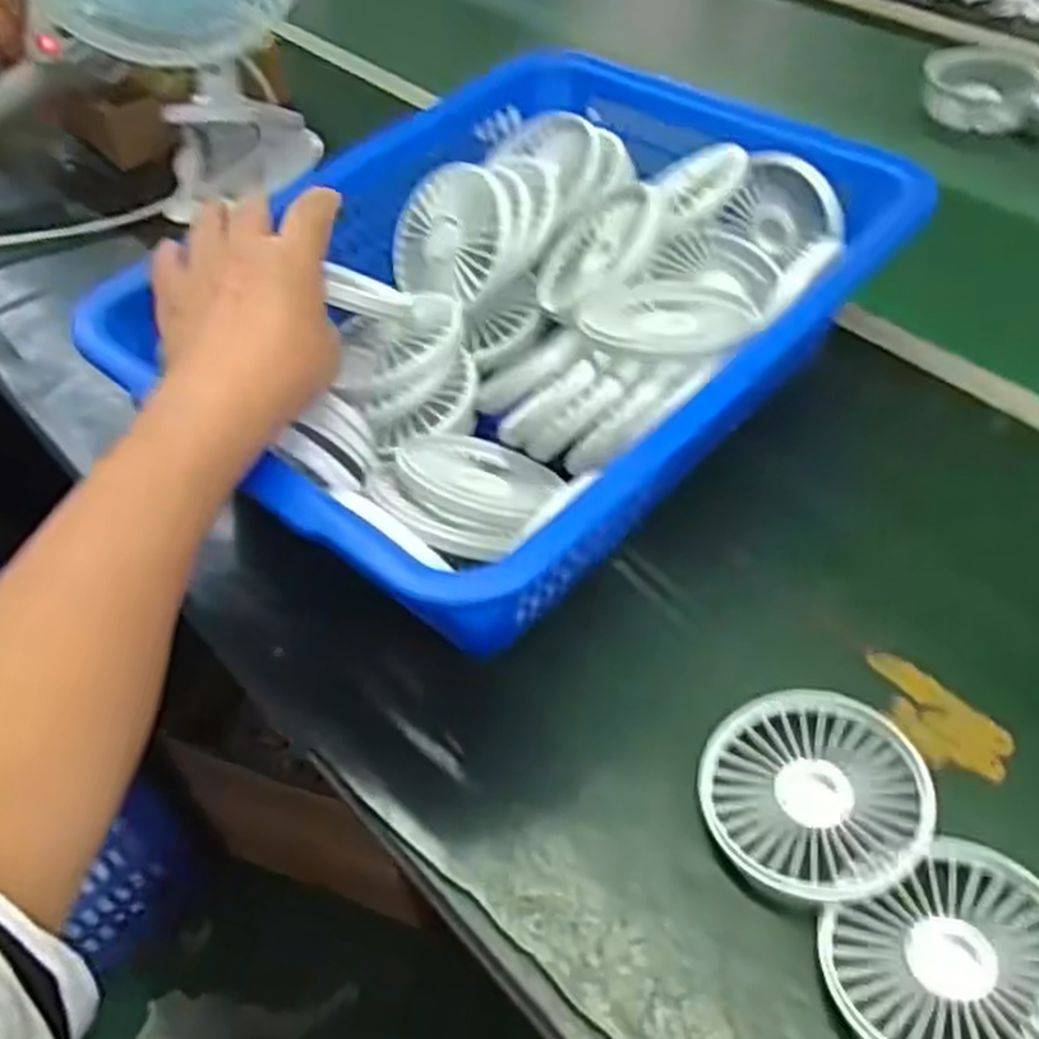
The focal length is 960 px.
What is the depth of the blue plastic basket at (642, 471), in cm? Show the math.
Edge pixels: (436, 633), (909, 160)
Actual size ≈ 36.2 cm
Size in pixels = √((909 − 436)² + (633 − 160)²) = 669 px
Distance from the camera = focal length × actual size ÷ size in pixels = 960 × 36.2 ÷ 669 = 51.9 cm
